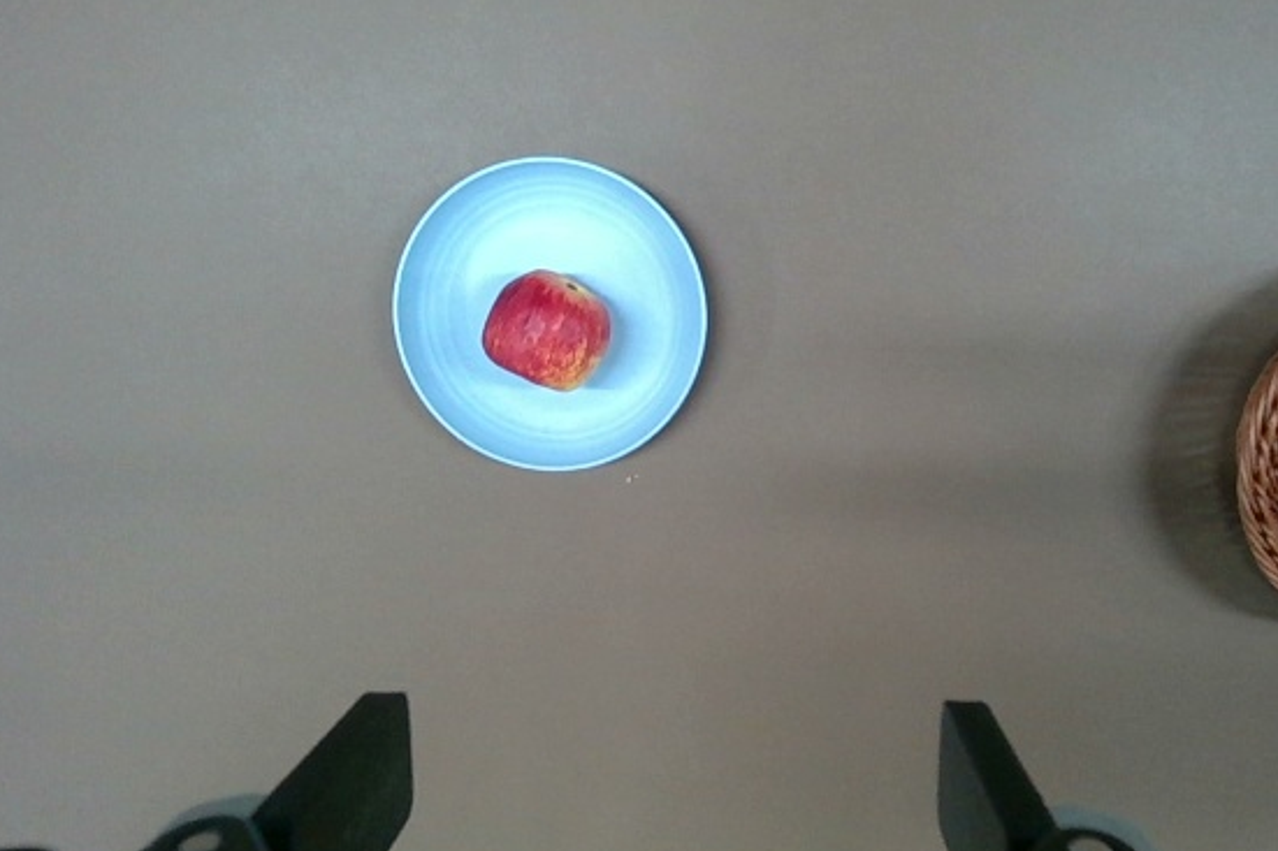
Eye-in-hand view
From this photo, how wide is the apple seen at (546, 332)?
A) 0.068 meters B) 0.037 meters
A) 0.068 meters
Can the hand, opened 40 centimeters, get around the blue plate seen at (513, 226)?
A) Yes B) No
A) Yes
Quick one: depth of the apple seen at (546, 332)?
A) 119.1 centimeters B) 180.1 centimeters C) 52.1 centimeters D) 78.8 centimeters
C) 52.1 centimeters
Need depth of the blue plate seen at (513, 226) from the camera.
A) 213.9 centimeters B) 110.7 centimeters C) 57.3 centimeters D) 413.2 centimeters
C) 57.3 centimeters
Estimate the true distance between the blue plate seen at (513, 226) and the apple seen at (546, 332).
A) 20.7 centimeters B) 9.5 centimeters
B) 9.5 centimeters
